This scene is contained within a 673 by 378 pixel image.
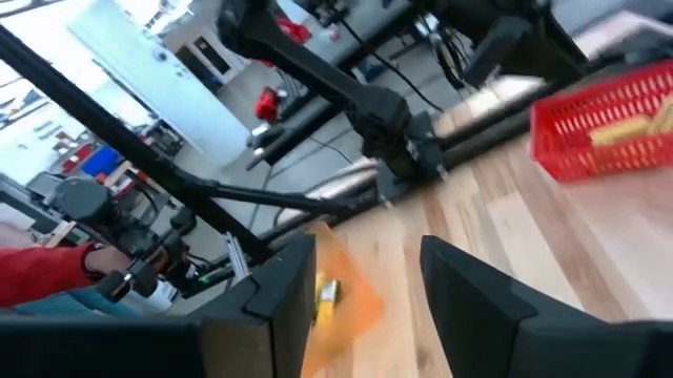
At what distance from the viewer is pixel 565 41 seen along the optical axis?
1.126 feet

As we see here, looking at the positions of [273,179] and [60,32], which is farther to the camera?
[60,32]

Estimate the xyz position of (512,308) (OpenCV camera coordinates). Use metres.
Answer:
(0.032, 0.022, 0.062)

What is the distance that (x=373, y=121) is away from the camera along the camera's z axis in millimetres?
509

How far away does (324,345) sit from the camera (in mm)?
446

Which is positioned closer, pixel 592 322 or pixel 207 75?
pixel 592 322

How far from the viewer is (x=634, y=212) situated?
35.4 cm

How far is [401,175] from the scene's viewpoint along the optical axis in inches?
23.19

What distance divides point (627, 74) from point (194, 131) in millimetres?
4308

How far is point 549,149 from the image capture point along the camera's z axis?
443 mm

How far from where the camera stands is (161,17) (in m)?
4.511

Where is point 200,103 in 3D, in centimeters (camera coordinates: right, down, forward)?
(-164.5, -104.7, 412.1)

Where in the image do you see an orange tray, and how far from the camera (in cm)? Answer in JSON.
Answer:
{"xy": [355, 296], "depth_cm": 43.5}

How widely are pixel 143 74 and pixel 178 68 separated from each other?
1.216 feet

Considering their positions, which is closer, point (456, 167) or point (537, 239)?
point (537, 239)

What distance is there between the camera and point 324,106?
1.033m

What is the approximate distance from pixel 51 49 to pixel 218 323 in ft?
17.765

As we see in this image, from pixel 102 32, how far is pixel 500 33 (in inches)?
175.73
